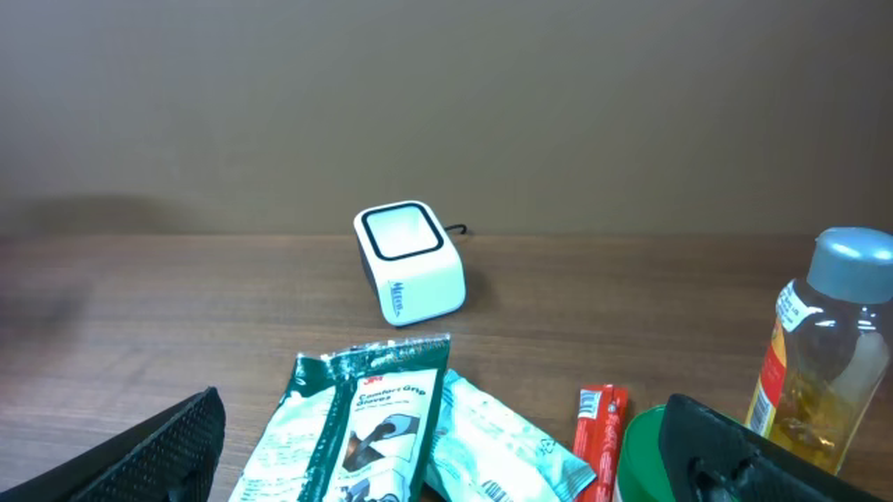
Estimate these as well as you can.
the white square scanner @ (408, 250) width estimate:
9.2cm
the packet @ (342, 451) z-depth:
28.5cm
